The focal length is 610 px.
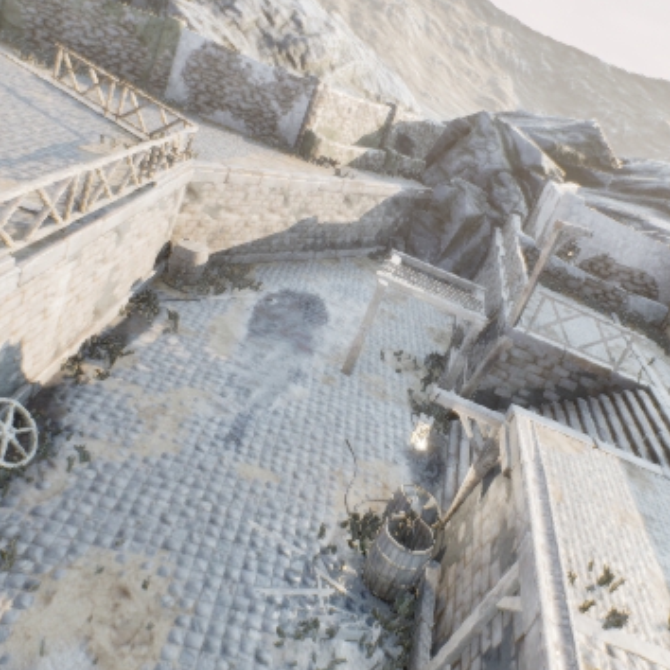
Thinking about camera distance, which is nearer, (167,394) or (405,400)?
(167,394)

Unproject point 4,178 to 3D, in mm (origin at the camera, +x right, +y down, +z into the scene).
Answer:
(-6256, -3100, 12505)

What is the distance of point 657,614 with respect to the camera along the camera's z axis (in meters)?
7.45

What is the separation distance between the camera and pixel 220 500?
1164 centimetres

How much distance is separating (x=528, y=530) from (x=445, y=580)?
3058 mm

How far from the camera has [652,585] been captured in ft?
25.9

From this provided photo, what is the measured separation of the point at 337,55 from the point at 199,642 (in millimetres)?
32253

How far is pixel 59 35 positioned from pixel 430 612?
81.9 ft

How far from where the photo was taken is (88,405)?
12.8 meters

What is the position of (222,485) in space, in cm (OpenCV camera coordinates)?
(-198, 271, 1199)

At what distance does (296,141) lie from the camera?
83.7ft

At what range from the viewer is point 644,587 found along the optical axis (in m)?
7.82

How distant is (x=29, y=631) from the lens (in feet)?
28.5

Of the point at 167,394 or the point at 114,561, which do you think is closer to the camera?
the point at 114,561

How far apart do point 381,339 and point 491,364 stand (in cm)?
509

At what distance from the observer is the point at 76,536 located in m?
10.1

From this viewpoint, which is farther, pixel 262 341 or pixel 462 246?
pixel 462 246

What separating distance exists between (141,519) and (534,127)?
3115 cm

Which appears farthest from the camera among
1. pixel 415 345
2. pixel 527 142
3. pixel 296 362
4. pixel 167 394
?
pixel 527 142

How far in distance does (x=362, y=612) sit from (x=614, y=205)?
26.1m

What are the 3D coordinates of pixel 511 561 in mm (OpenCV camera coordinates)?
(2555, 3169, 8652)

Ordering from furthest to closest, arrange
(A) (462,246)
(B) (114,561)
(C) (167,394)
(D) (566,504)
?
1. (A) (462,246)
2. (C) (167,394)
3. (B) (114,561)
4. (D) (566,504)

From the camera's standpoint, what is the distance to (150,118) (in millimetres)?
21633
